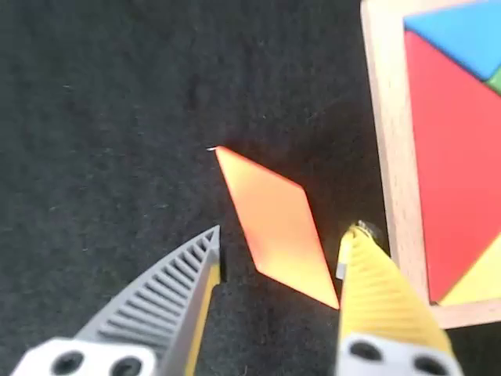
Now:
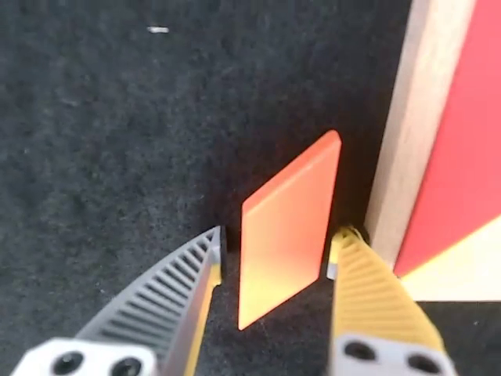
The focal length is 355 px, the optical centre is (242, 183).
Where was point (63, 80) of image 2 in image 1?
[153, 190]
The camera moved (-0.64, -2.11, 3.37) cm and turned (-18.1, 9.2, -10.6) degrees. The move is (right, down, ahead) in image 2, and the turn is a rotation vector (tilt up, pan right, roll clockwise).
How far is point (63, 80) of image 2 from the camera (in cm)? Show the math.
In image 1: (153, 190)
Lens distortion: small
With the camera's turn undone = (153, 190) rotated by (18.1, -9.2, 10.6) degrees = (94, 47)
Parallax in y = 47 - 80 = -33 px
Pixels from centre = 47 - 183 = -136 px
Depth = (focal length * move down - pixels from centre * move ahead) / parallax = (355 * (-2.11) - (-136) * 3.37) / (-33) = (-749.05 - (-458.32)) / (-33) = -290.73 / (-33) = 8.8 cm
